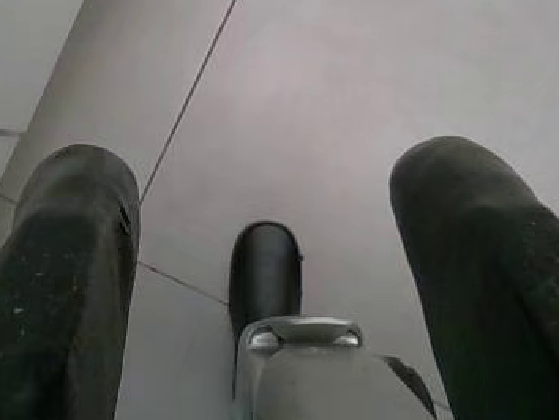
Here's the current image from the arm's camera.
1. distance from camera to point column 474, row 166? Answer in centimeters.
9.7 centimeters
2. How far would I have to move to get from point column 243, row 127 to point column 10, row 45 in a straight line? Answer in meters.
0.254 meters
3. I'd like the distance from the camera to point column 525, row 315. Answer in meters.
0.070 meters
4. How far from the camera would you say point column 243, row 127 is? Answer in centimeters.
64.4 centimeters
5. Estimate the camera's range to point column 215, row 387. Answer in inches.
26.4 inches
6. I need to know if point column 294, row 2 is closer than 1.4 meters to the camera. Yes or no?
yes
